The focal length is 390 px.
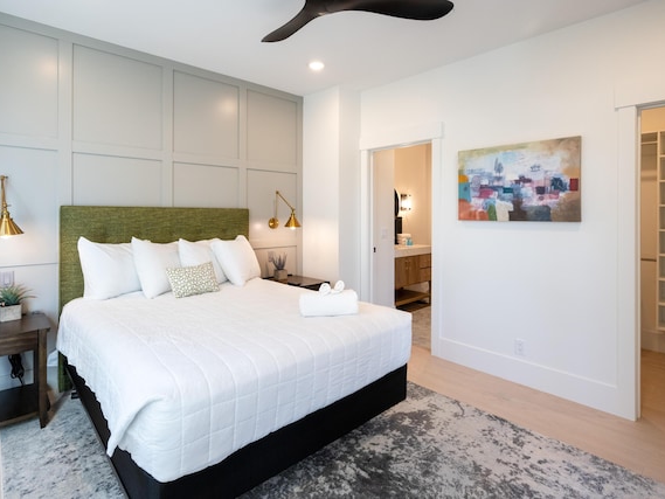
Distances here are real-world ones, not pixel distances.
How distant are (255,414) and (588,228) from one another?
257 cm

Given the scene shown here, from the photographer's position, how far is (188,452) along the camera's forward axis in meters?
1.42

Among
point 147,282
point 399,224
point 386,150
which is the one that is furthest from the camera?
point 399,224

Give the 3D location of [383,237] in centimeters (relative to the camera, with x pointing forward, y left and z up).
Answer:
(468, -62, 14)

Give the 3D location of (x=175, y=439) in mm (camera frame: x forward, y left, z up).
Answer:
(1385, 568, -690)

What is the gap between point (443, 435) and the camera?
238 cm

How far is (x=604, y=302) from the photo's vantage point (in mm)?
2724

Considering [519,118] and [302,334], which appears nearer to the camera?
[302,334]

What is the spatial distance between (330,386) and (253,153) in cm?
286

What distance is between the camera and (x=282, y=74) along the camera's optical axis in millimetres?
3758

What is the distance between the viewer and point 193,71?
3570 mm

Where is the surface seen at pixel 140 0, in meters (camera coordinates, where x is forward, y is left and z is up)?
(2.46, 1.24, 1.61)

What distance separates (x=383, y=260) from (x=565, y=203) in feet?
7.23

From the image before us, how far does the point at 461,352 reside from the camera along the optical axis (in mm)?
3544

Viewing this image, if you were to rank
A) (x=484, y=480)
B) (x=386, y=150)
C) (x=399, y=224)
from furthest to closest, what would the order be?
(x=399, y=224)
(x=386, y=150)
(x=484, y=480)

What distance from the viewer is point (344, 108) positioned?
4.13 m

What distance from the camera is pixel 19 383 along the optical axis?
9.00ft

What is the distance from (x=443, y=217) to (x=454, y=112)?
944 mm

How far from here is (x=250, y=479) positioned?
5.57 ft

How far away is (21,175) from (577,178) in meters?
3.98

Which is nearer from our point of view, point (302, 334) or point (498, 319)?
point (302, 334)

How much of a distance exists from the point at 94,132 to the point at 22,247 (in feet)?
3.34

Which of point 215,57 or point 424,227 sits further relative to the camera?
point 424,227
